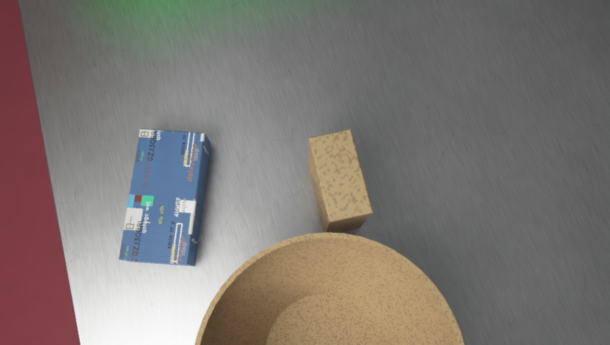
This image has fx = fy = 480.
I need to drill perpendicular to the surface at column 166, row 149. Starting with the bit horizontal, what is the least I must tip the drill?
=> 90°
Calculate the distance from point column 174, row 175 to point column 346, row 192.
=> 137 millimeters
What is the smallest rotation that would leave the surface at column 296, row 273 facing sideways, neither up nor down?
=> 25°
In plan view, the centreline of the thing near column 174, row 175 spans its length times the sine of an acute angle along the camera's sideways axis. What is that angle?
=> 3°
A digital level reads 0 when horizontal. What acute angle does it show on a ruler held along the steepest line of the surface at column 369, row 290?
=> 63°
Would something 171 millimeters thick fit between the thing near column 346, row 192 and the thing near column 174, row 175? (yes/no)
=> no
